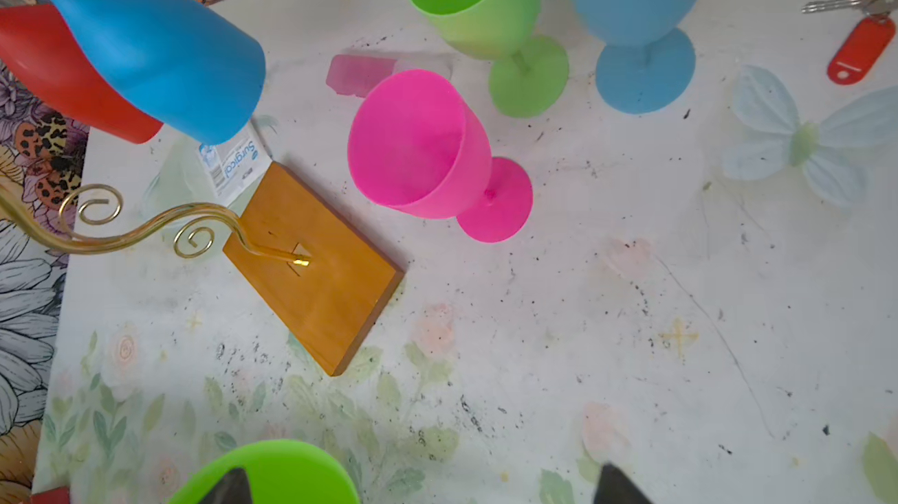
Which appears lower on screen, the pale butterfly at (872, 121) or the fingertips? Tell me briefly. In the picture, the fingertips appear lower than the pale butterfly at (872, 121).
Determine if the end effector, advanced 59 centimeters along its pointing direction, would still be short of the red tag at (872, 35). No.
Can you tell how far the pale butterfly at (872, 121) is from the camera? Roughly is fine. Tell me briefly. Roughly 31 centimeters.
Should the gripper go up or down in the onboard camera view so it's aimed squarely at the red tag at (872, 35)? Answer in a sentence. The gripper should go up.
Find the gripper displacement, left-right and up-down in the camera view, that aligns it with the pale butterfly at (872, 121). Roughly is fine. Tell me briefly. About 30 centimeters right and 1 centimeter up.
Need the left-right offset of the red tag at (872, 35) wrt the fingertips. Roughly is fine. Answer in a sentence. I'd say 31 centimeters right.
